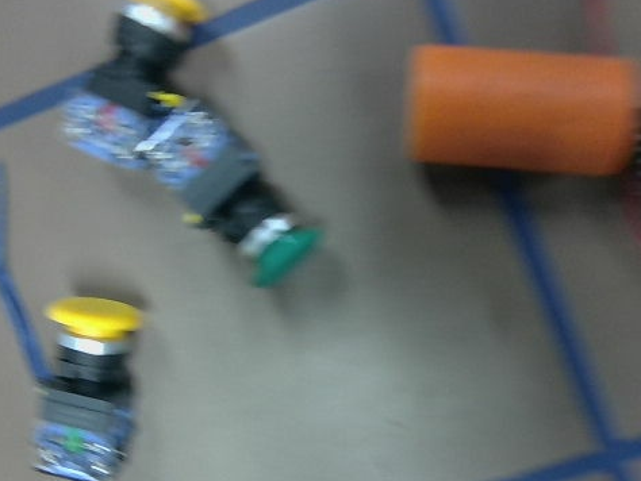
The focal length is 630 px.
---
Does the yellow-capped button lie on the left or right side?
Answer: left
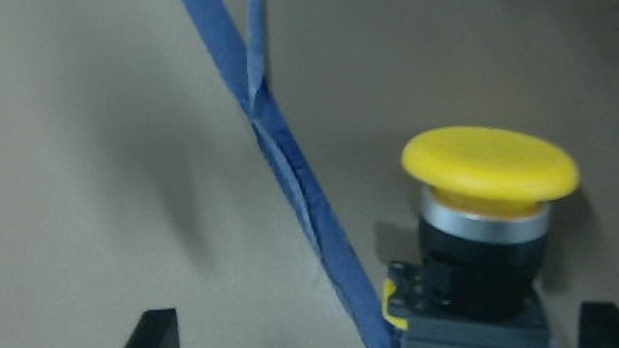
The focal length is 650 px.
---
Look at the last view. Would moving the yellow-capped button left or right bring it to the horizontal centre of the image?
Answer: left
